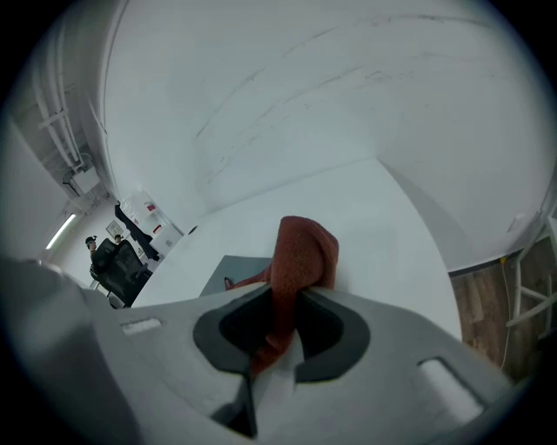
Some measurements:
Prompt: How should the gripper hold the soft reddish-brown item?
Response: Pinch a fold firmly and lift slowly.

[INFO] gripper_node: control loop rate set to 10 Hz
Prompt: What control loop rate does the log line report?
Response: 10 Hz

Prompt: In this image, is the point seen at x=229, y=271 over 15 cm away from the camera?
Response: Yes.

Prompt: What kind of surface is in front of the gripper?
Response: It is a plain white tabletop next to a scuffed white wall.

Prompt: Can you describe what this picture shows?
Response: A wide-angle view from a gripper shows its black fingers at a bunched reddish-brown cloth over a white table, with a dark flat item behind it and a black chair off to the left.

